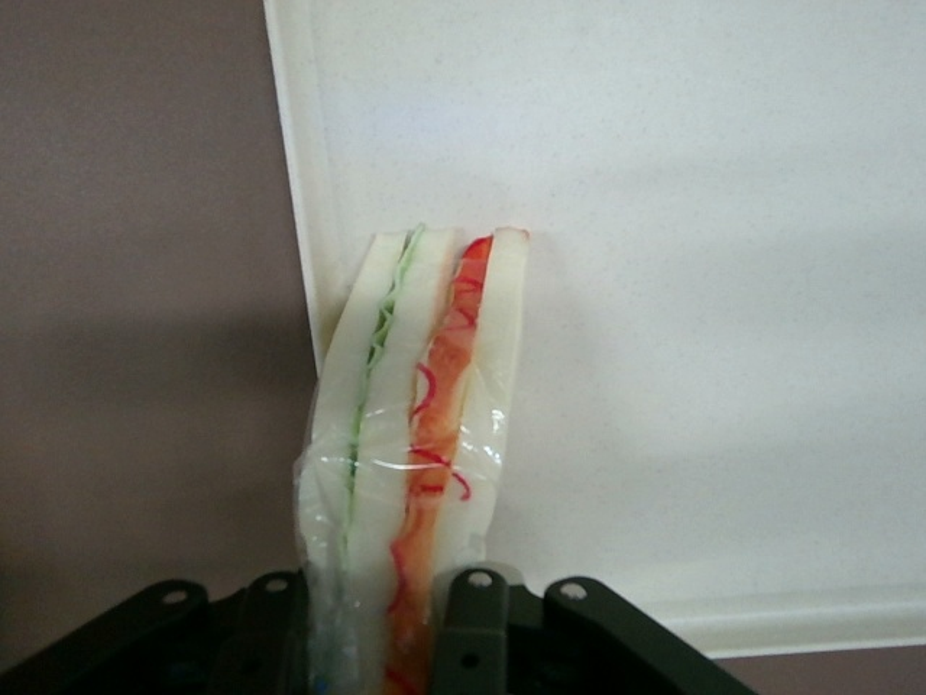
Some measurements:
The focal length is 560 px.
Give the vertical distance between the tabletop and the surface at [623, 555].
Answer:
0 mm
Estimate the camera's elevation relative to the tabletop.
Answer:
192 mm
